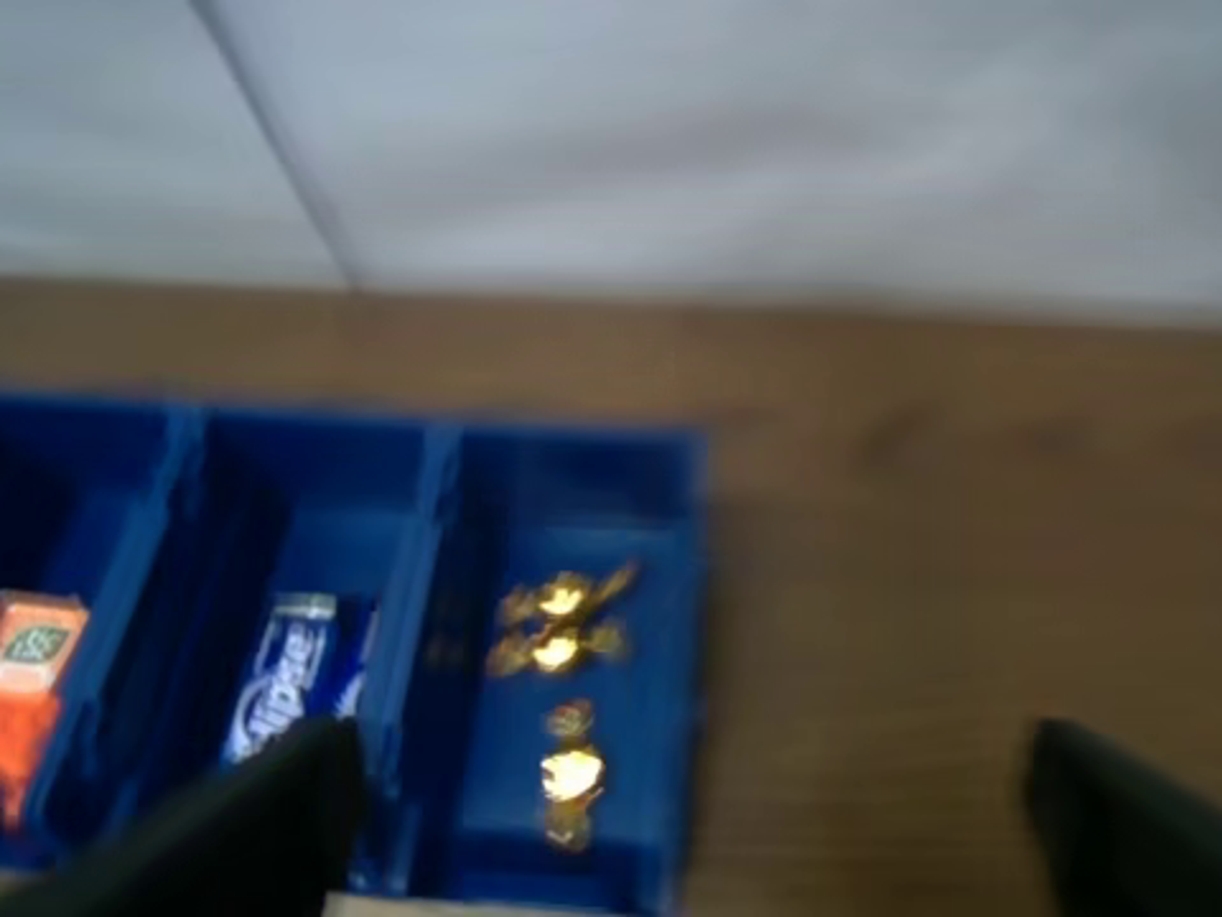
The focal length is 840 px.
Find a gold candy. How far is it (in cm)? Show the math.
Location: (574, 765)
Edge pixels: (572, 704), (572, 852)
Span in pixels = 852 - 704 = 148 px
Real span ≈ 5.6 cm
Depth = focal length · real span / span in pixels = 840 · 5.6 / 148 = 31.8 cm
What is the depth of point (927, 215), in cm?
36.4
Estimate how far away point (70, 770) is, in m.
0.262
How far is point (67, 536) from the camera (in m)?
0.367
